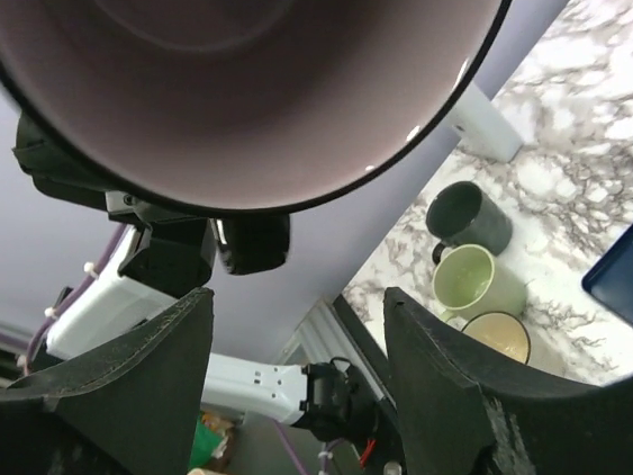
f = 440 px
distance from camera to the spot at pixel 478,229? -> 58.2 cm
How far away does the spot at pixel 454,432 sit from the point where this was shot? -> 7.1 cm
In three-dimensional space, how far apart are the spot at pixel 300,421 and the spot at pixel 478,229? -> 34.2 cm
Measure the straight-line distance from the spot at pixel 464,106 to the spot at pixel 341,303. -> 42.0 cm
